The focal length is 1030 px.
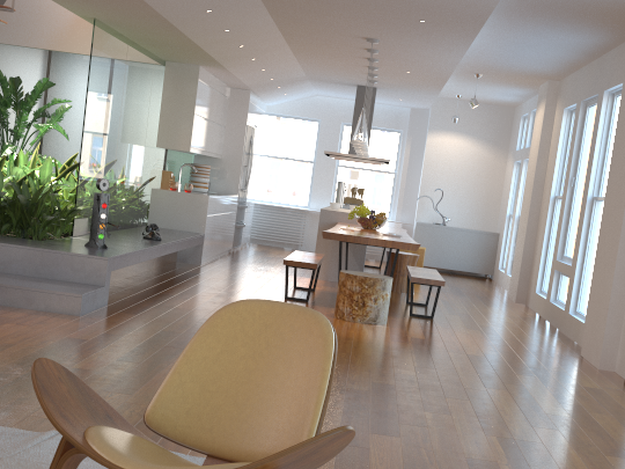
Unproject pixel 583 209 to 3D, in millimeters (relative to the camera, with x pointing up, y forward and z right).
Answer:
(244, 9790, 2603)

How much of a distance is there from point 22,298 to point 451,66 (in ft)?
18.4

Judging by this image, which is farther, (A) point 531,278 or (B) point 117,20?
(A) point 531,278

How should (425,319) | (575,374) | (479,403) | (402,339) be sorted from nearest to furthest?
(479,403), (575,374), (402,339), (425,319)

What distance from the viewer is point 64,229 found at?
371 inches

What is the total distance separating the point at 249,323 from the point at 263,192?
1402cm

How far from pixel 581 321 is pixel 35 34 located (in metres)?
7.41

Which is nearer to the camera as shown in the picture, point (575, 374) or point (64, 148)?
point (575, 374)

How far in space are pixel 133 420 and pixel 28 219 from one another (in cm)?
425

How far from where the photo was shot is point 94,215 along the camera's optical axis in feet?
27.4

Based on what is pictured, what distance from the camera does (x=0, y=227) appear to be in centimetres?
839

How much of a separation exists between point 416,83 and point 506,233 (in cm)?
339

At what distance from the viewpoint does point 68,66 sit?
1269cm

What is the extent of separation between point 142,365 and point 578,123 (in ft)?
21.5

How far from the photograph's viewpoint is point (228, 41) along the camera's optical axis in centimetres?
1010

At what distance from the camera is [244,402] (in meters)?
3.05

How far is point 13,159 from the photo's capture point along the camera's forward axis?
9.40 metres

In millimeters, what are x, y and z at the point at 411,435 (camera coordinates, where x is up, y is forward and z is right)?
(-952, 4790, 468)

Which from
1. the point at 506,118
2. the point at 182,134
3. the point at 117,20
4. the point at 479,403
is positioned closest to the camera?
the point at 479,403

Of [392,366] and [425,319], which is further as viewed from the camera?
[425,319]

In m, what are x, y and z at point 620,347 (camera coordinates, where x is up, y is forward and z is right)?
(-0.86, 7.66, 2.34)

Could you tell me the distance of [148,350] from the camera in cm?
615

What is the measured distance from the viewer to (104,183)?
8357 millimetres
